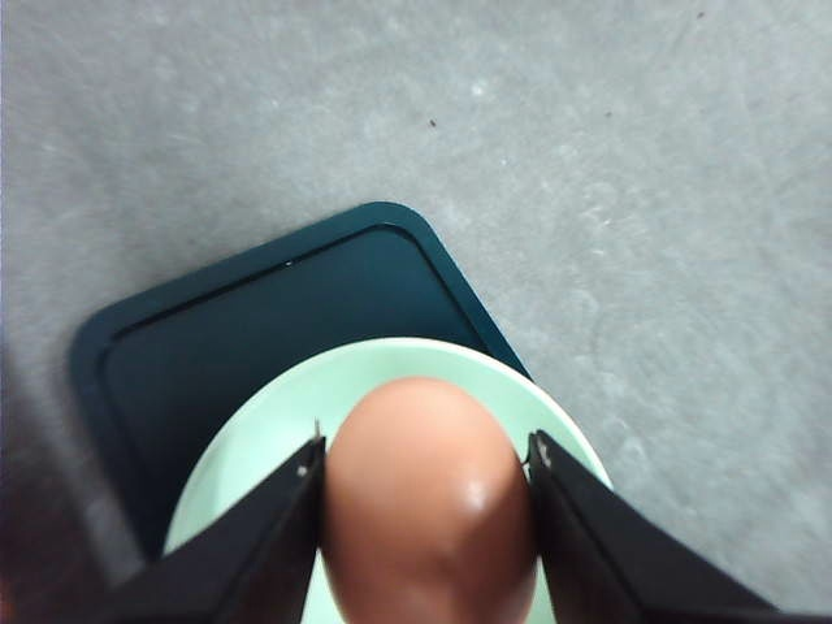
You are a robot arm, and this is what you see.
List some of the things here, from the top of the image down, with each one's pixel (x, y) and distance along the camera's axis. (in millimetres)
black tray: [156, 372], 238 mm
light green plate: [280, 417], 195 mm

